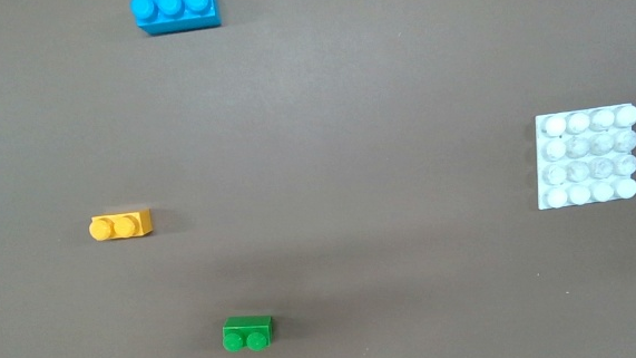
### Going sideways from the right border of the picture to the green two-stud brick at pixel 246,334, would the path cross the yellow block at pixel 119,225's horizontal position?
no

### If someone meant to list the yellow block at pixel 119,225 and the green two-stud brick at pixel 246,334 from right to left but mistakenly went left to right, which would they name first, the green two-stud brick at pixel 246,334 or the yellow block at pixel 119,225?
the yellow block

